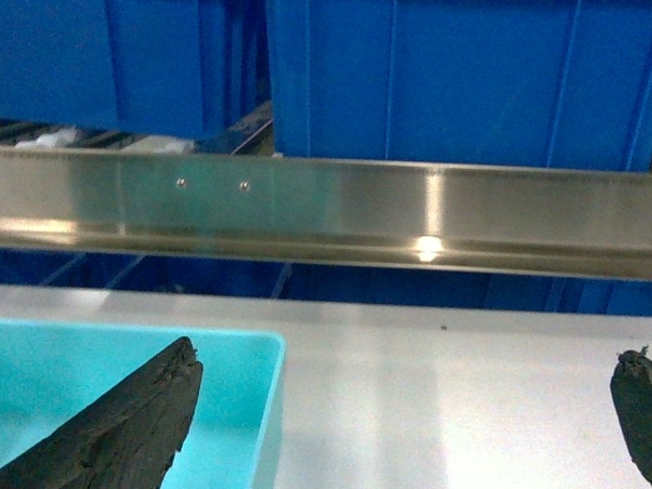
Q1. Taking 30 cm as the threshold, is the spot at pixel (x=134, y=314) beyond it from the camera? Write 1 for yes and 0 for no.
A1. 1

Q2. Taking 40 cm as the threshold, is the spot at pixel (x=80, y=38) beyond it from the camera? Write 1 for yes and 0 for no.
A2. 1

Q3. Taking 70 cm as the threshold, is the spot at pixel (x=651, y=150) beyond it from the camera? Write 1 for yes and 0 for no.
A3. 0

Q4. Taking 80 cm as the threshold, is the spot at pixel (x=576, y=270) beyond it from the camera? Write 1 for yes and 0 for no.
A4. 0

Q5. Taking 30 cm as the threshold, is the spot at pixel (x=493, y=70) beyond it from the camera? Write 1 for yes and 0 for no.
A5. 1

